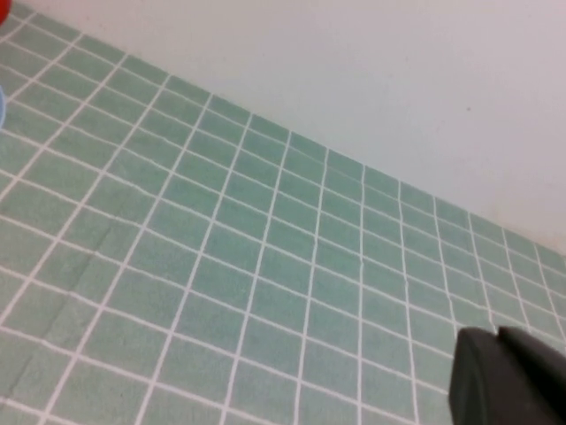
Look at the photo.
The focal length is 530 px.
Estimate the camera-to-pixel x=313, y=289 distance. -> 17.7 inches
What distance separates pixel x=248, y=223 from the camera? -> 18.6 inches
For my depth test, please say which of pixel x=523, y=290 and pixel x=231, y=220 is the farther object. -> pixel x=523, y=290
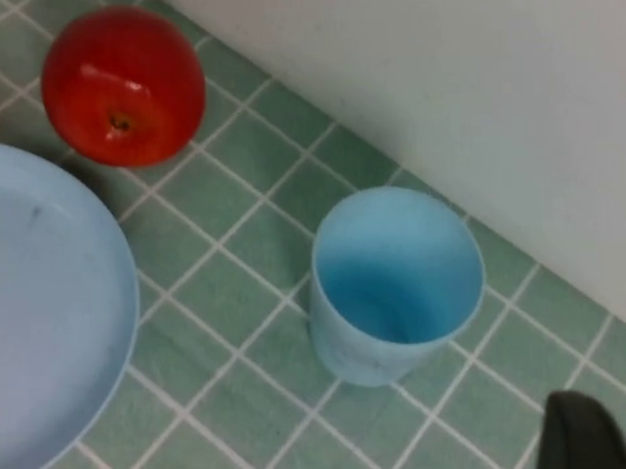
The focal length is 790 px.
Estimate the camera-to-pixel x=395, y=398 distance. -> 16.9 inches
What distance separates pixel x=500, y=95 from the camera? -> 15.9 inches
